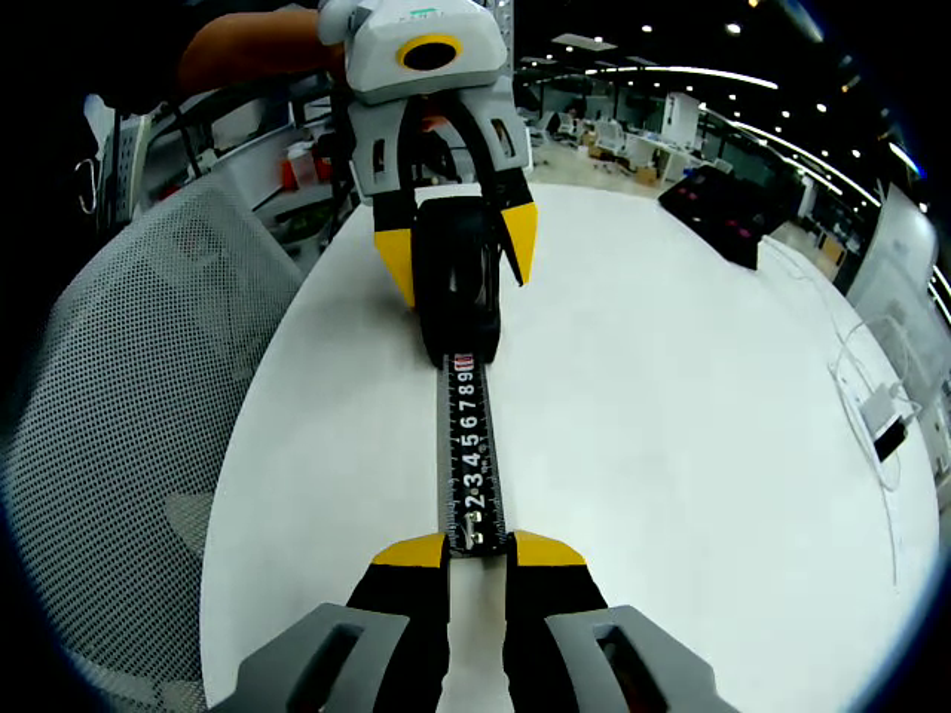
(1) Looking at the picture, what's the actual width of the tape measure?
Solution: My estimate is 0.024 m.
